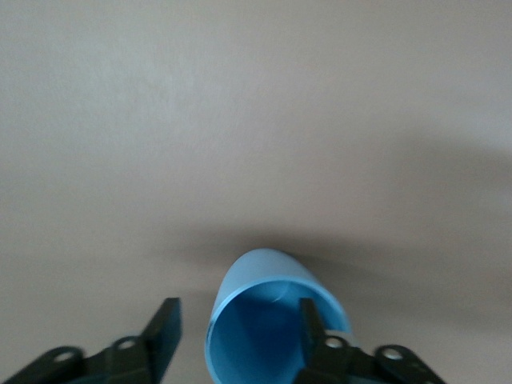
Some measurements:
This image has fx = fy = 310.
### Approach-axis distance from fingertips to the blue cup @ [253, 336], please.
Approximately 5.6 centimetres.

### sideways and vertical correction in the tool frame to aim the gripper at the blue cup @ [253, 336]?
0.6 centimetres to the right, 4.5 centimetres down.

